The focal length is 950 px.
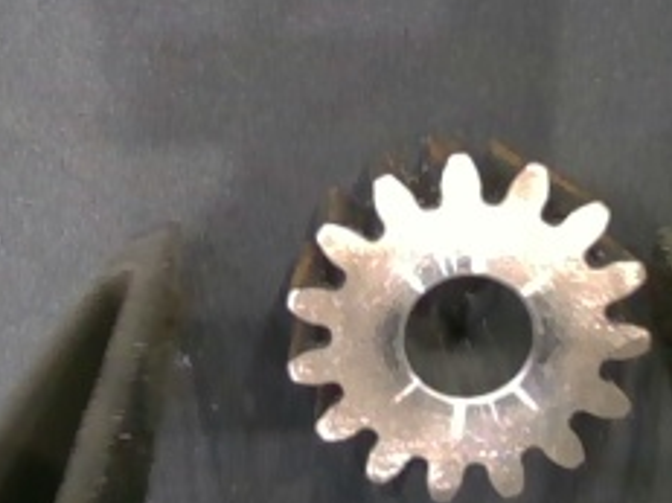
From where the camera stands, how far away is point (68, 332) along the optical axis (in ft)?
0.33

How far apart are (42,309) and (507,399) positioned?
67 mm

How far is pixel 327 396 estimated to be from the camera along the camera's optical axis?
0.12 metres

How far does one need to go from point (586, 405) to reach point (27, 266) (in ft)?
0.26

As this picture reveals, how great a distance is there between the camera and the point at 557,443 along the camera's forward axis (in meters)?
0.11

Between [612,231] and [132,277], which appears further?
[612,231]

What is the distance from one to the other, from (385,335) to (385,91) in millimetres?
34

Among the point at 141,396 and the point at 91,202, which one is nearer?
the point at 141,396

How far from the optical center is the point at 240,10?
124 millimetres

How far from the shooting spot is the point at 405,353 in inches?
4.45

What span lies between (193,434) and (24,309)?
3.0 cm

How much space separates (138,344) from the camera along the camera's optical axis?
9.9 cm

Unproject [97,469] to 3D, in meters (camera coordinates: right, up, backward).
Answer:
(-0.021, -0.019, -0.083)

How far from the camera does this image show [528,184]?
0.11m

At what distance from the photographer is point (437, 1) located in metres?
0.12

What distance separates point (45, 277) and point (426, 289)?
0.183ft

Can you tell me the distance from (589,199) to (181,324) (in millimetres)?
58

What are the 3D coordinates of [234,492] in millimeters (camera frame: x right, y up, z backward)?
(-15, -36, -140)

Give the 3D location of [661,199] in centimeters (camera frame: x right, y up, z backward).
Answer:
(4.4, 0.7, -12.8)

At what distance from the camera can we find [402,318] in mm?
112

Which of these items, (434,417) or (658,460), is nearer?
(434,417)
